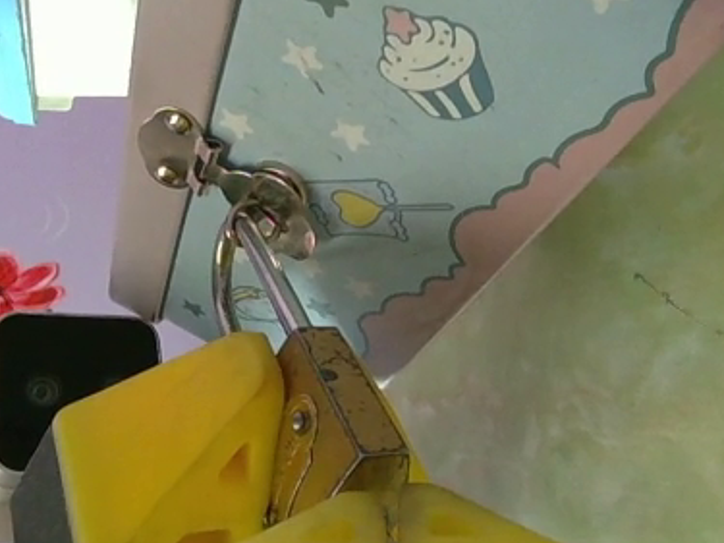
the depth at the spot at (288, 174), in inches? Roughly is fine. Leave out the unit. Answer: 5
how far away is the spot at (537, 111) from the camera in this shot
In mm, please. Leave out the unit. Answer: 110
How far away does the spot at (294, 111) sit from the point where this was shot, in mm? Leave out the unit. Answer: 126
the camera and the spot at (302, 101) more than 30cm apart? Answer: No
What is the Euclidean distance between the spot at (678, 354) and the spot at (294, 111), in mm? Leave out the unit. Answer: 119
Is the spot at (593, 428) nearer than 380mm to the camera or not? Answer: Yes
